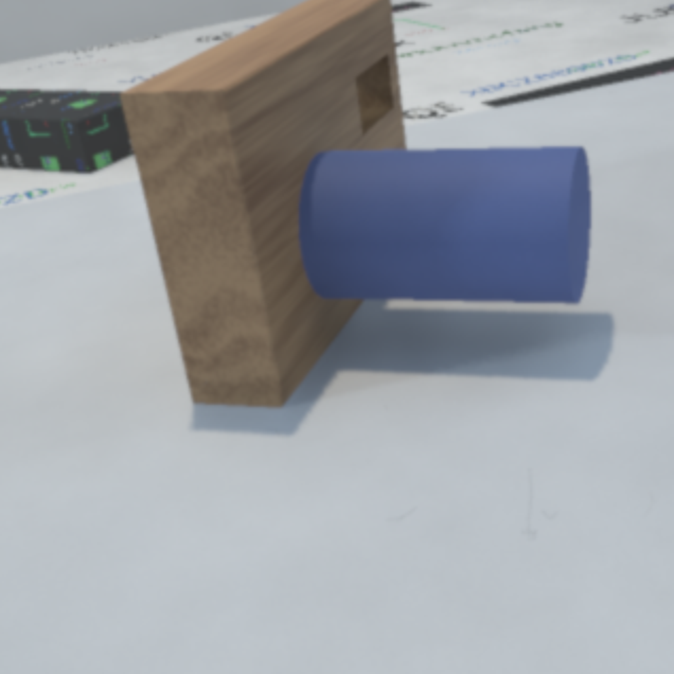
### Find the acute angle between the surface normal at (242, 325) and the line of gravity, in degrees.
Approx. 90 deg.

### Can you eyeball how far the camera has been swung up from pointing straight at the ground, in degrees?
Approx. 66 deg.

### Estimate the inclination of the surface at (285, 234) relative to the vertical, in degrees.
Approx. 0 deg.

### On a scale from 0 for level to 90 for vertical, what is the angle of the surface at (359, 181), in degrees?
Approx. 35 deg.

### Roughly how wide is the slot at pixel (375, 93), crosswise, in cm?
Approx. 1.4 centimetres.

